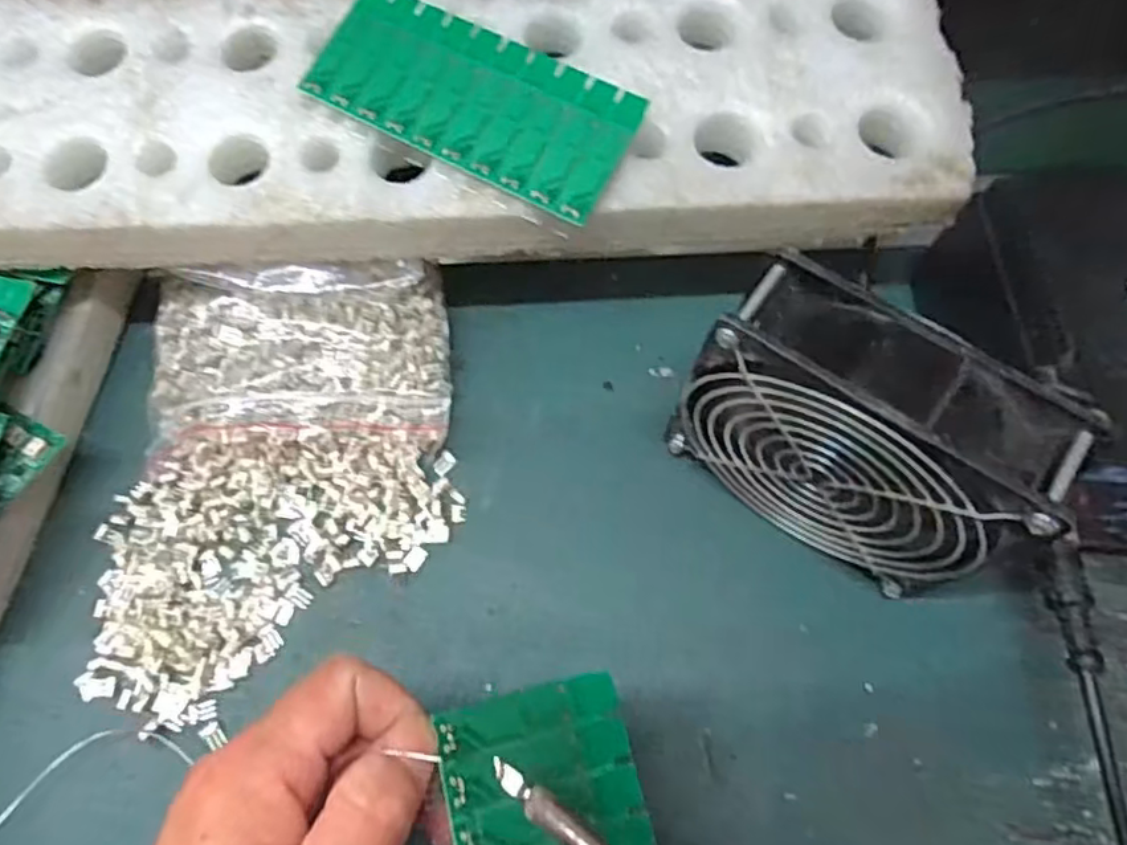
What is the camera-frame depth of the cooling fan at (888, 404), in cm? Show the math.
Edge pixels: (703, 345), (1076, 541)
Real span across the view ≈ 16.3 cm
Span in the image = √((1076 − 703)² + (541 − 345)²) = 421 px
Focal length ≈ 760 px
Distance = focal length × real span ÷ span in the image = 760 × 16.3 ÷ 421 = 29.4 cm
